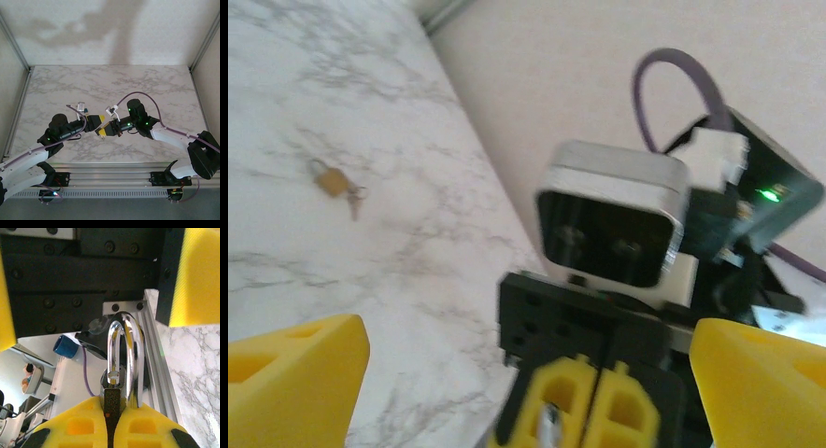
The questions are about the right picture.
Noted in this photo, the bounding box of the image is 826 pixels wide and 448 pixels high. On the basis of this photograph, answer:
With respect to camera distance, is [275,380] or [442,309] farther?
[442,309]

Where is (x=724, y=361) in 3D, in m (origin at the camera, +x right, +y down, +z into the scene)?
(0.044, 0.031, 0.080)

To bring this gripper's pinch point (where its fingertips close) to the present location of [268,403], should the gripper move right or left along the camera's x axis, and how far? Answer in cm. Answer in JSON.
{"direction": "left", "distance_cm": 4.5}

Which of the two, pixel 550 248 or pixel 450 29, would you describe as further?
pixel 450 29

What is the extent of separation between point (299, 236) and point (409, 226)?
0.457ft

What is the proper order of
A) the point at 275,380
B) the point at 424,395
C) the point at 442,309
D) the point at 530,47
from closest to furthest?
the point at 275,380, the point at 424,395, the point at 442,309, the point at 530,47

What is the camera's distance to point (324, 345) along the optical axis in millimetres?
77

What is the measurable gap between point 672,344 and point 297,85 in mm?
438

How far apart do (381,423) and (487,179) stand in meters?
0.473

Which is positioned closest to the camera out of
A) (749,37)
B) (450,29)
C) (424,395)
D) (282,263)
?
(282,263)

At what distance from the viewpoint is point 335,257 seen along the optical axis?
333mm

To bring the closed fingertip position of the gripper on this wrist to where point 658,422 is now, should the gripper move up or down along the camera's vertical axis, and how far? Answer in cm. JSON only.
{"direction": "down", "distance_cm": 3.2}

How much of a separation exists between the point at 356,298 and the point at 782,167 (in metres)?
0.333

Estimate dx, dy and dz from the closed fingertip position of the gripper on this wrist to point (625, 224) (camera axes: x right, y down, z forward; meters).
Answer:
(0.027, -0.029, 0.007)

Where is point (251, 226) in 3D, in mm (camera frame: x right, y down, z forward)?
(-214, 3, 281)

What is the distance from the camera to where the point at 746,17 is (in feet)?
2.005

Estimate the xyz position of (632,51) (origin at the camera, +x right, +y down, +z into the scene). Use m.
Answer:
(0.200, -0.320, 0.677)

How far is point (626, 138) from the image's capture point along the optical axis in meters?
0.699

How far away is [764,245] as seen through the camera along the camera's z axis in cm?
20.2

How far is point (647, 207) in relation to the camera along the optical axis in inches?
3.76

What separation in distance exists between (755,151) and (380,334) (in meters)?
0.324

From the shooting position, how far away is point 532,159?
76.7 cm

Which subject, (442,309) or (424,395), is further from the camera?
(442,309)

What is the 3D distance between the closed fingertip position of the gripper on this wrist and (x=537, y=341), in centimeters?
3.9

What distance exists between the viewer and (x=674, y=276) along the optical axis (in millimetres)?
138

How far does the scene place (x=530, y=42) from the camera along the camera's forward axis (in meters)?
0.740
